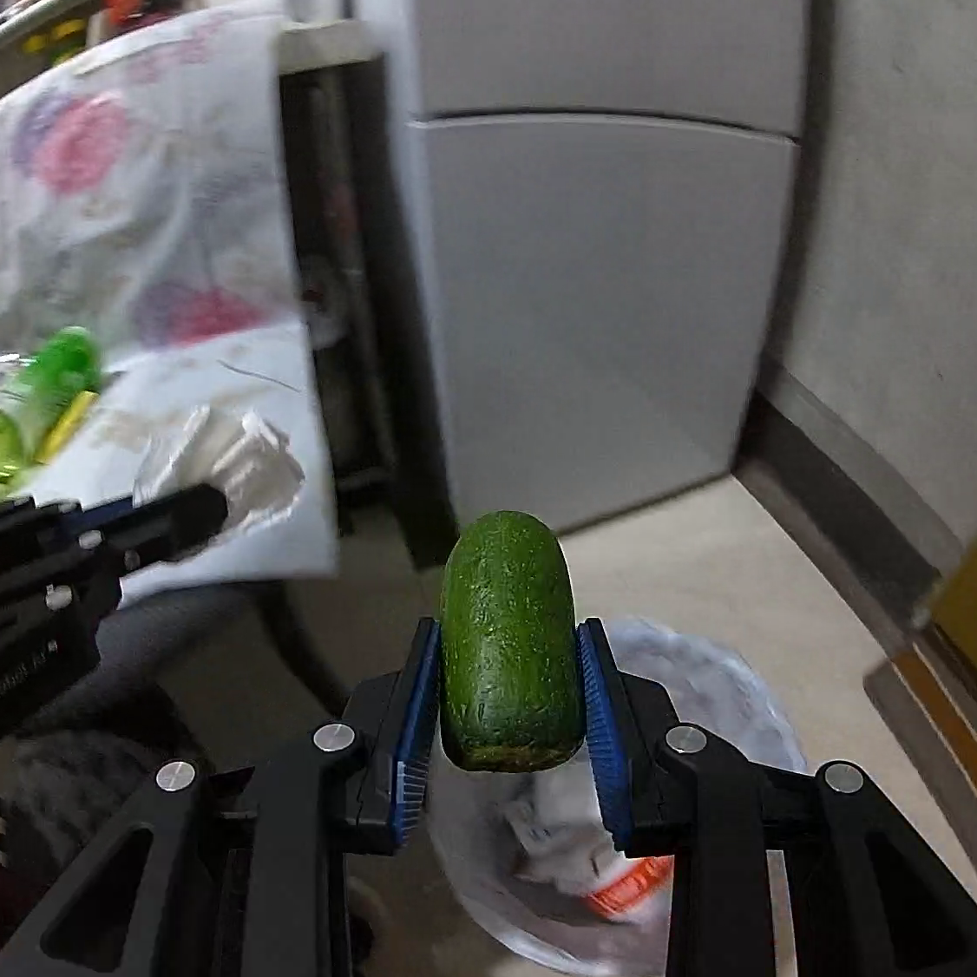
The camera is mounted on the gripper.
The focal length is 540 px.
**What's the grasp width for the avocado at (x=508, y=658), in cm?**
~2.8 centimetres.

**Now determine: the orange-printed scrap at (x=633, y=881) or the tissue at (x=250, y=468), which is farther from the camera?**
The orange-printed scrap.

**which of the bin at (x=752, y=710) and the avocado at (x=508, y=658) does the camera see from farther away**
The bin.

